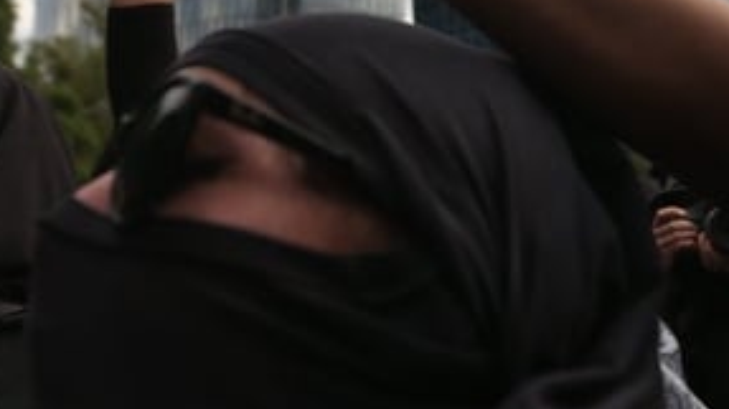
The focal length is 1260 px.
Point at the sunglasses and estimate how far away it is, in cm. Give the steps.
Position in the image: (168, 143)
Opposite edges: (100, 158), (349, 153)
Apparent size = sqrt((349 - 100)^2 + (158 - 153)^2) = 249 px
Real size ≈ 10.6 cm
Depth = focal length * real size / apparent size = 1260 * 10.6 / 249 = 53.6 cm
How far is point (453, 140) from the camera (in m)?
0.54
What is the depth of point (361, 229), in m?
0.53
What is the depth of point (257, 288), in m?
0.52
